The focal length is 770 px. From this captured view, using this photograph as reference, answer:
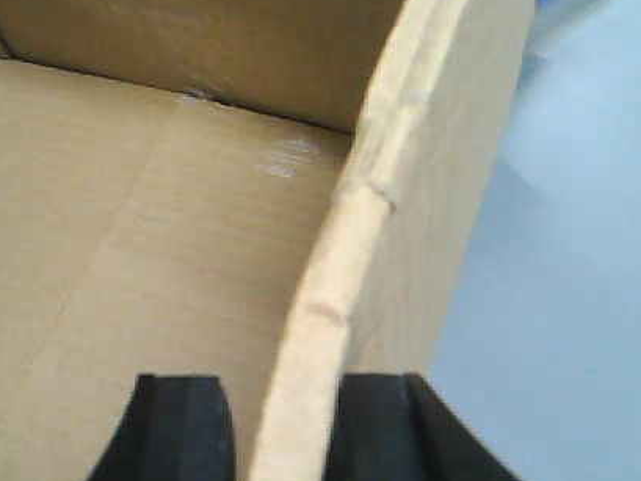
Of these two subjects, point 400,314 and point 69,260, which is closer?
point 400,314

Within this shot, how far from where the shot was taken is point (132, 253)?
0.331 meters

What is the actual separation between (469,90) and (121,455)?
0.109 metres

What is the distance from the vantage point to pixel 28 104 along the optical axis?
1.253ft

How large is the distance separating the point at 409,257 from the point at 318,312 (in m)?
0.045

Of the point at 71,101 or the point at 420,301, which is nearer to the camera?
the point at 420,301

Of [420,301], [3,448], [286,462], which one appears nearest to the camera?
[286,462]

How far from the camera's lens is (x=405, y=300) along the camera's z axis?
0.157 metres

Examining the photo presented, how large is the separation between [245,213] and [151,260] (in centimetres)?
4.5

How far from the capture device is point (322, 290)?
10.5 centimetres

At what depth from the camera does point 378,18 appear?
0.931 ft

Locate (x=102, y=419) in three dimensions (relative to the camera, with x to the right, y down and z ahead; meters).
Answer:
(-0.083, 0.068, 0.294)

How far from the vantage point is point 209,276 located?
32.3 cm

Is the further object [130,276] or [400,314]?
[130,276]

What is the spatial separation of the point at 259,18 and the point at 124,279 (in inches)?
4.80

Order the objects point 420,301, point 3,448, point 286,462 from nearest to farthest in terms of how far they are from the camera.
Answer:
point 286,462 → point 420,301 → point 3,448

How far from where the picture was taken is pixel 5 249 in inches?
13.31

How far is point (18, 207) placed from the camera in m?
0.350

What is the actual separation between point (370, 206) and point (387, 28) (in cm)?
19.2

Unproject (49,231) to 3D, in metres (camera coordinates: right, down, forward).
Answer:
(-0.121, -0.004, 0.341)

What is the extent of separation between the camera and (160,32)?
336 mm

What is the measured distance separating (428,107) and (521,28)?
0.410 ft

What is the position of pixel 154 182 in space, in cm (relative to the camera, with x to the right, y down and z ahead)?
(-7.6, -2.6, 35.0)
